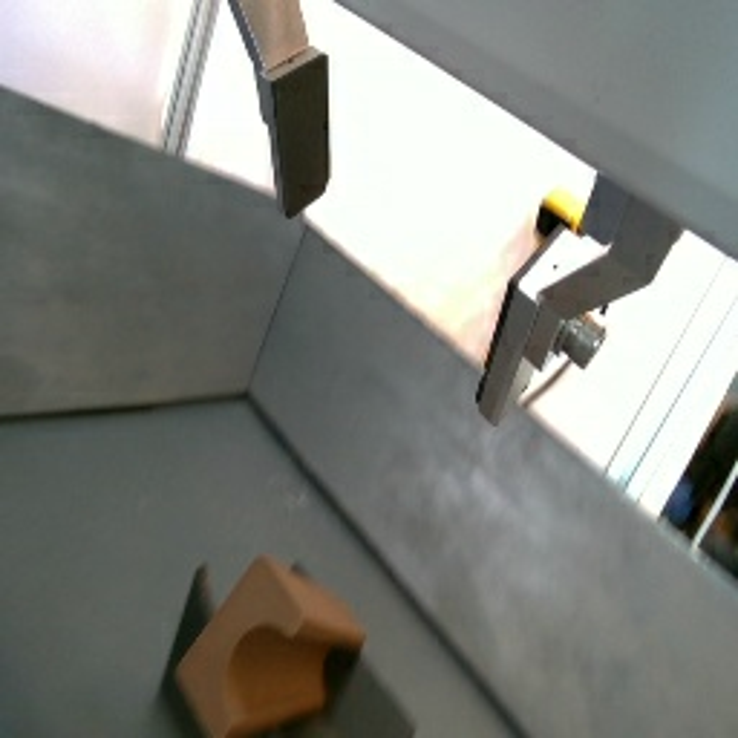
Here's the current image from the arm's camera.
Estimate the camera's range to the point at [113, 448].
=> Somewhere near 0.387 m.
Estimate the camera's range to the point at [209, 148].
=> Somewhere near 0.890 m.
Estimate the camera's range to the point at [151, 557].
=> Somewhere near 0.329 m.
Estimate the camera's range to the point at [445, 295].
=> Somewhere near 0.630 m.
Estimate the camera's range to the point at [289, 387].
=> Somewhere near 0.539 m.
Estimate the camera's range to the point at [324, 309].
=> Somewhere near 0.587 m.
